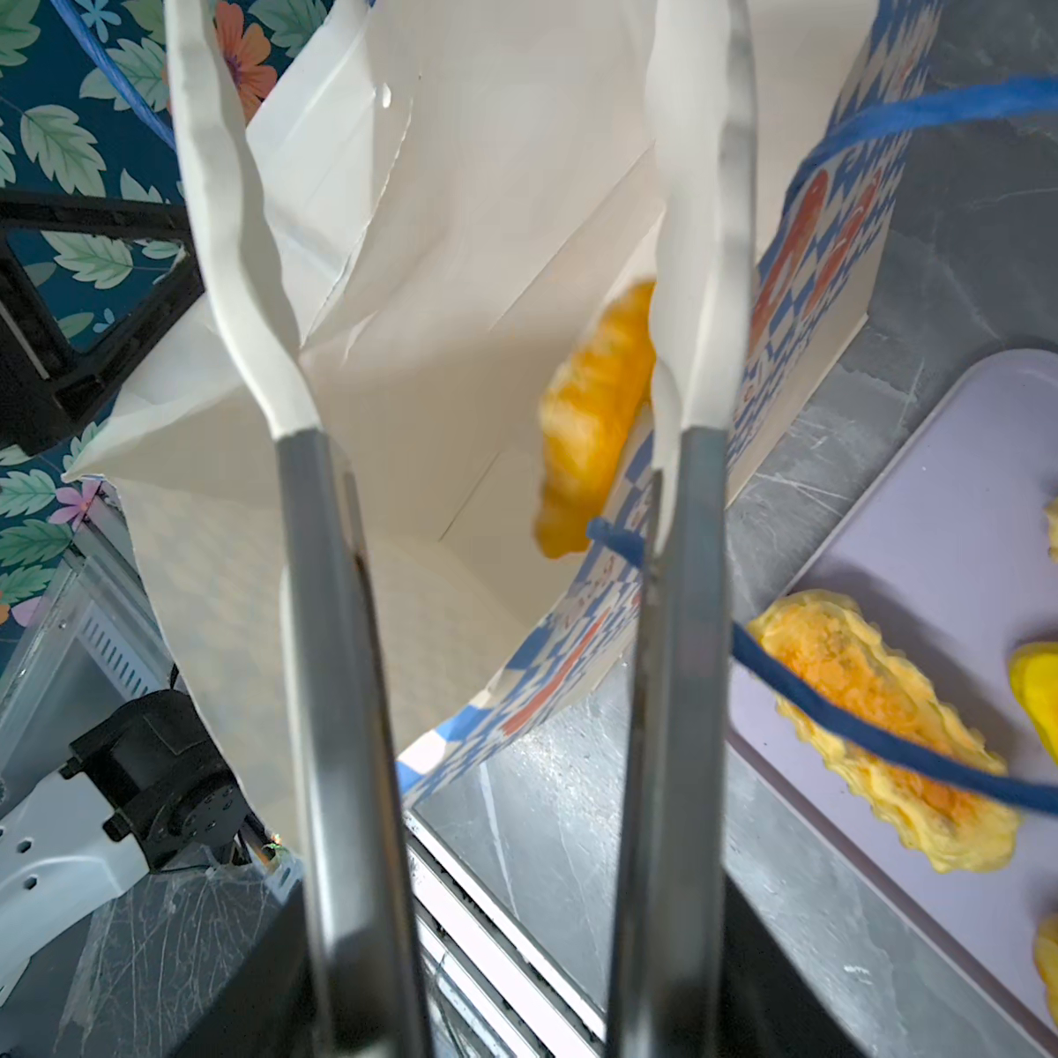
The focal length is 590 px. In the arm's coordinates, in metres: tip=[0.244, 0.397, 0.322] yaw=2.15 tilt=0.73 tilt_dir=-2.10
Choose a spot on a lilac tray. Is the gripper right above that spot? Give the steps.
Lilac tray: at (934, 553)
Going straight down, the gripper lands at: (688, 679)
Error right in the picture ≈ 0.138 m
Error up in the picture ≈ 0.068 m
Picture right, in the arm's axes = (cos(yaw), sin(yaw)) = (cos(2.15), sin(2.15)) = (-0.547, 0.837)
Picture up, in the arm's axes = (-sin(yaw), cos(yaw)) = (-0.837, -0.547)
Move = error right * picture right + error up * picture up = 0.138 * (-0.547, 0.837) + 0.068 * (-0.837, -0.547) = (-0.132, 0.078) m
Goal = tip + move = (0.244, 0.397) + (-0.132, 0.078) = (0.112, 0.475) m
Distance to move = sqrt((-0.132)^2 + 0.078^2) = 0.153 m
Lined up (within 0.02 m)? 0.153 >= 0.02, so no
